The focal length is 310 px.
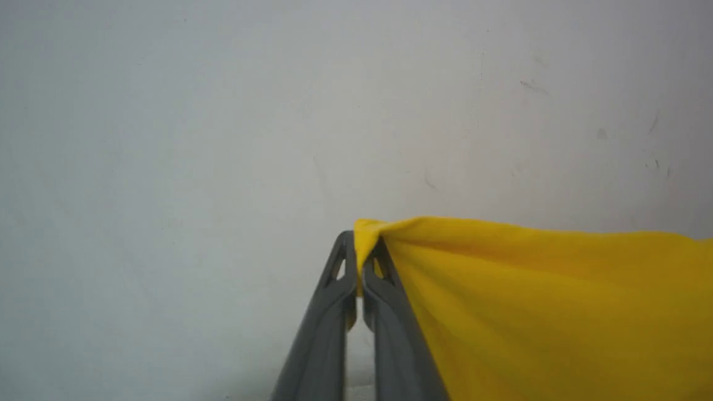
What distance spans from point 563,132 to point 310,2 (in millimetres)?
299

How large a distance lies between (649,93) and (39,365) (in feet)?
3.388

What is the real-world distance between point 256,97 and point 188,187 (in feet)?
0.486

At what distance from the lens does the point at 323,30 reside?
0.306 m

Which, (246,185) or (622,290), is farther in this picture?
(246,185)

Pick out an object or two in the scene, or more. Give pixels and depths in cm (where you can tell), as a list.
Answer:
- garment (595, 320)
- white wall (222, 104): 34.4 cm

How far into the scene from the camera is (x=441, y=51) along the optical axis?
11.97 inches

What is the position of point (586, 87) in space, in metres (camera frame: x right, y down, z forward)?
(0.241, -0.118, 0.303)

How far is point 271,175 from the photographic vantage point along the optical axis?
1.224 ft

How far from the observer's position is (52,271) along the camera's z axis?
46.2cm

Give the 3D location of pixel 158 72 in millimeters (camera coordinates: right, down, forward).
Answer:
(-217, -140, 336)

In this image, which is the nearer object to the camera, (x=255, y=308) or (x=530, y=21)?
(x=530, y=21)

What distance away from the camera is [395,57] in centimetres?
31.0

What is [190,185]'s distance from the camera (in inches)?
15.22

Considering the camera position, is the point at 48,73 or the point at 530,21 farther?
the point at 48,73

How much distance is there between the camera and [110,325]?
0.500 meters

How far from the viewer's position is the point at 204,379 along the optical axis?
0.537 m

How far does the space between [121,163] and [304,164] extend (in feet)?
0.753
